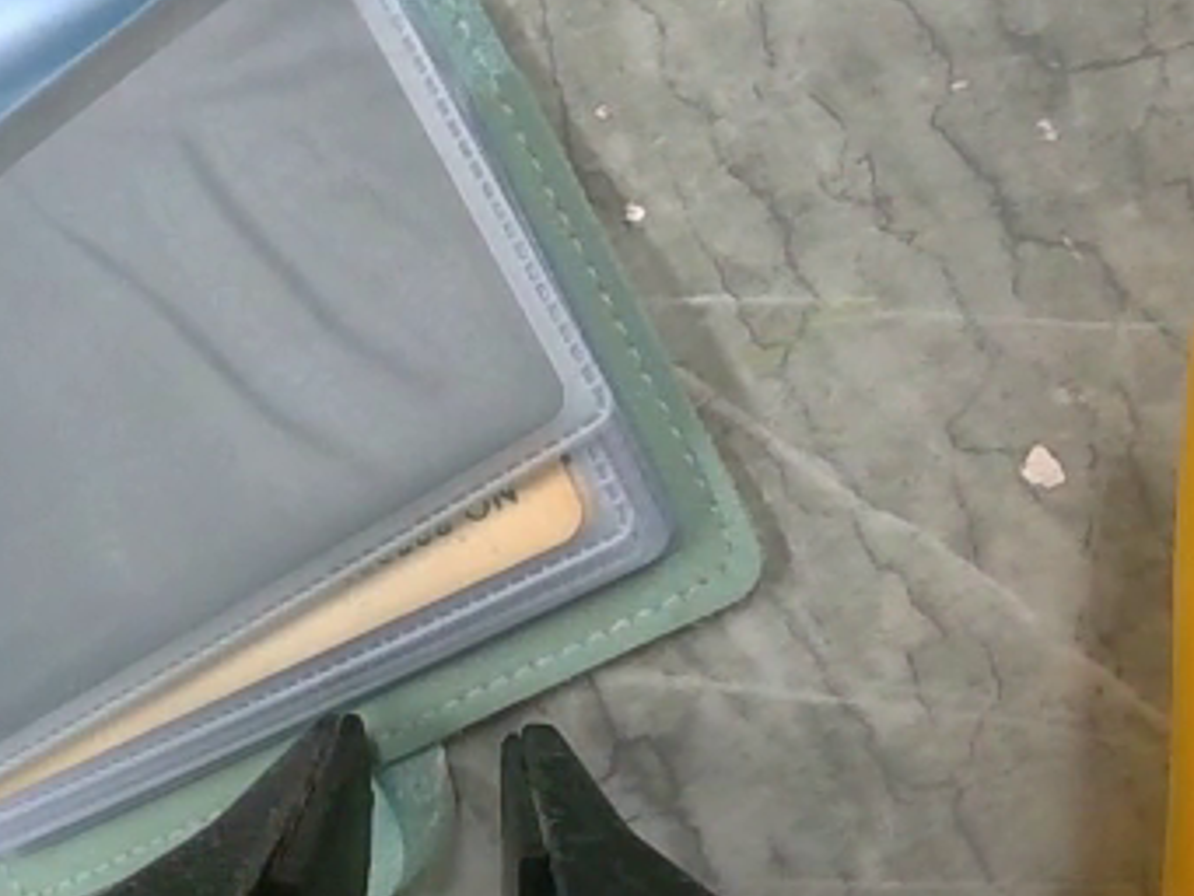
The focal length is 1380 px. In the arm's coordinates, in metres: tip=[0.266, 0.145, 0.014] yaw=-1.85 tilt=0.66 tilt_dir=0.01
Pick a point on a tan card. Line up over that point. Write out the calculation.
Tan card: pixel (533, 516)
Spot straight below the gripper: (460, 728)
Gap right in the image ≈ 0.011 m
Gap up in the image ≈ 0.028 m
Image right, in the arm's axes = (cos(yaw), sin(yaw)) = (cos(-1.85), sin(-1.85)) = (-0.276, -0.961)
Image up, in the arm's axes = (-sin(yaw), cos(yaw)) = (0.961, -0.276)
Move = gap right · image right + gap up · image up = 0.011 · (-0.276, -0.961) + 0.028 · (0.961, -0.276) = (0.024, -0.018) m
New position = tip + move = (0.266, 0.145) + (0.024, -0.018) = (0.290, 0.127) m
Length of the move = √(0.024² + (-0.018)²) = 0.030 m
Lined up to begin with (within 0.02 m)? 0.030 ≥ 0.02, so no
